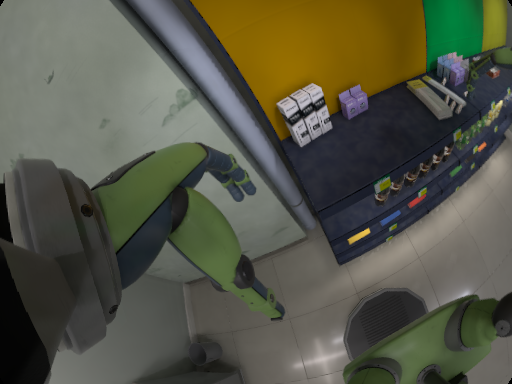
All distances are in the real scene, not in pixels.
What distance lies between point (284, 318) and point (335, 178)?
1390 mm

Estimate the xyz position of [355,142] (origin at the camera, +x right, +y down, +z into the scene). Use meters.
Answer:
(0.351, -0.174, 0.594)

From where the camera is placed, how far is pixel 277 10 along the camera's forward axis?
367mm

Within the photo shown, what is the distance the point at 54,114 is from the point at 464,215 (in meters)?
2.716

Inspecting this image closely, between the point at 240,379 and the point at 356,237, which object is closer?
the point at 356,237

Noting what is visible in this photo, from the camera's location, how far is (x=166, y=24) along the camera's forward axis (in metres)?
0.373

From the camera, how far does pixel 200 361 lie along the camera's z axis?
4.109ft

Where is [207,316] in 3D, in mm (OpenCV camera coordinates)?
(-515, 1322, 1683)

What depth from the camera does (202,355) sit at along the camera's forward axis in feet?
4.456

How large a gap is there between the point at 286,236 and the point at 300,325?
790mm

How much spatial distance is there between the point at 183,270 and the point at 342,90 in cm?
182.8

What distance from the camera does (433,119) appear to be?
46.5cm

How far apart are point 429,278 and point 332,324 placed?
2.897 ft

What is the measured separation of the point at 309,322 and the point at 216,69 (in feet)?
5.753

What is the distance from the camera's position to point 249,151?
970 millimetres

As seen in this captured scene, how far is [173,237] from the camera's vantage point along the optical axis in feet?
0.250

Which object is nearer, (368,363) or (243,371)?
(368,363)

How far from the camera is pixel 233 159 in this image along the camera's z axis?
180mm

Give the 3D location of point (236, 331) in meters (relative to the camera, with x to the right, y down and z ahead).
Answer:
(-0.186, 1.332, 1.478)

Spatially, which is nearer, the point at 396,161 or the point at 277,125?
the point at 396,161

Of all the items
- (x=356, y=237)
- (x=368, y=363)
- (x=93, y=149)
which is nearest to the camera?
(x=368, y=363)

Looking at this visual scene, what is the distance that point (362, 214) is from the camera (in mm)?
793

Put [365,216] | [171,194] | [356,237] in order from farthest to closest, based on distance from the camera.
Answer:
[356,237] > [365,216] > [171,194]
